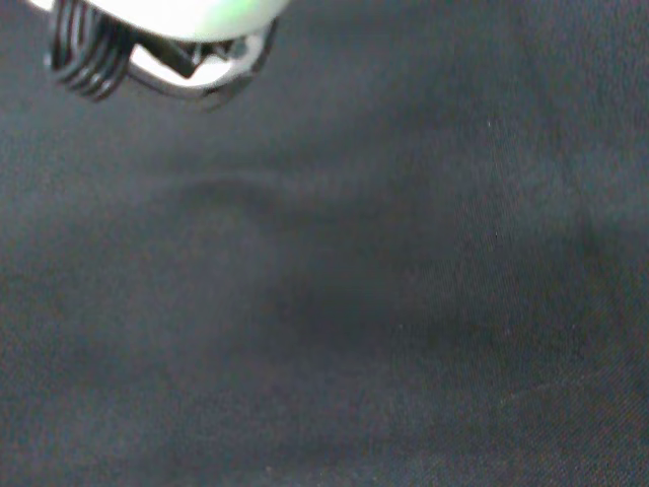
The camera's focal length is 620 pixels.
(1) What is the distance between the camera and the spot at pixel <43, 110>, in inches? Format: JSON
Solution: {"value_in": 10.5}
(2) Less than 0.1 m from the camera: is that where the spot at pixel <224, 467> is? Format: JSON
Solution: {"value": false}
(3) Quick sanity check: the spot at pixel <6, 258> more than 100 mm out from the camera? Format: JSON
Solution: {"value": true}
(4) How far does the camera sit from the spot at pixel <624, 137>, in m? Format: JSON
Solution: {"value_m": 0.189}
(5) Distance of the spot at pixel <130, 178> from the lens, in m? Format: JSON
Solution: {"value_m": 0.233}
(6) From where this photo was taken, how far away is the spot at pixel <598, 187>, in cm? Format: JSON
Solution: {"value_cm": 18.2}
